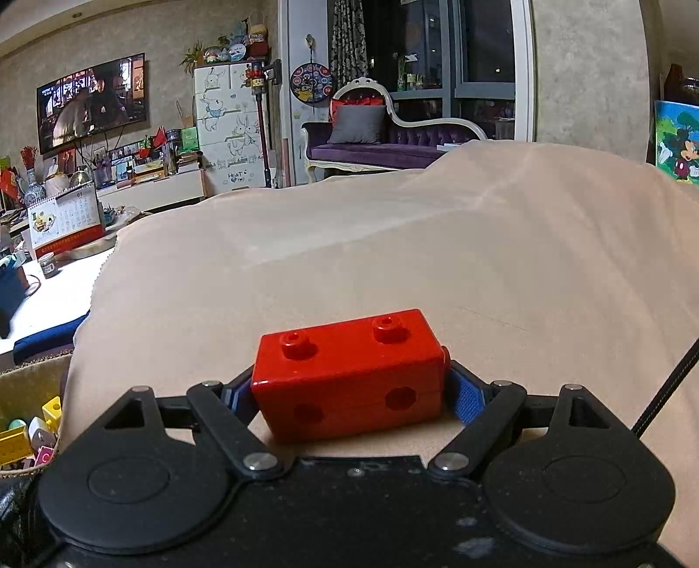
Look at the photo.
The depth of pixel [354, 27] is 81.7 inches.
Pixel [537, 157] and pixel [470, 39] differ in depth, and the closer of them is pixel [537, 157].
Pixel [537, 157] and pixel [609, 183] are 5.3 inches apart.
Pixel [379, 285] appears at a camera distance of 9.5 inches.
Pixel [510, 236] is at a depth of 11.9 inches.
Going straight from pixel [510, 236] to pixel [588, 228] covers 4.1 inches.
